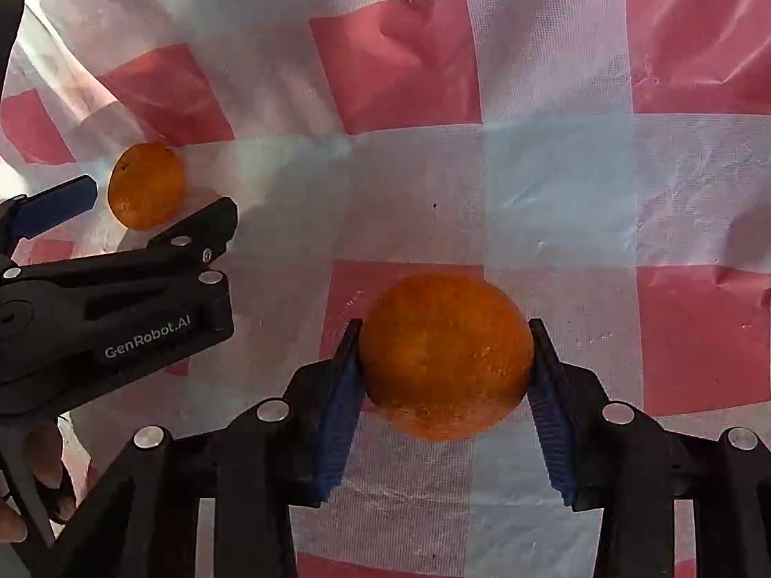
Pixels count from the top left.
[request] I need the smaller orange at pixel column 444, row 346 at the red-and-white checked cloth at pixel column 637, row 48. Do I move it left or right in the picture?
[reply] right
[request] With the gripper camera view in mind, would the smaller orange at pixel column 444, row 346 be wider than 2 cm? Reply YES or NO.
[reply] YES
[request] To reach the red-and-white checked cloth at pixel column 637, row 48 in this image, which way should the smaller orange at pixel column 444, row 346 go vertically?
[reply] up
